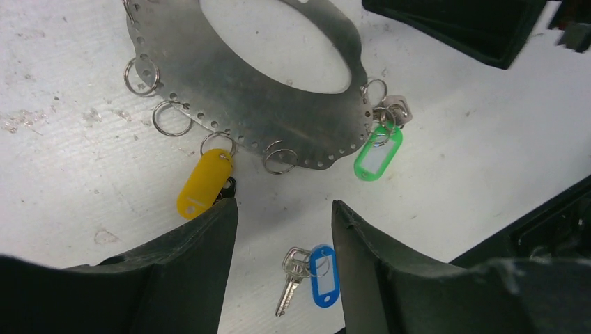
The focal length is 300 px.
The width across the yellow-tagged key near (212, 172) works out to 0.020 m.
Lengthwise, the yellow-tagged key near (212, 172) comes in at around 0.049 m.
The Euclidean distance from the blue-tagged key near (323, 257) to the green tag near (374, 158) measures 0.086 m.
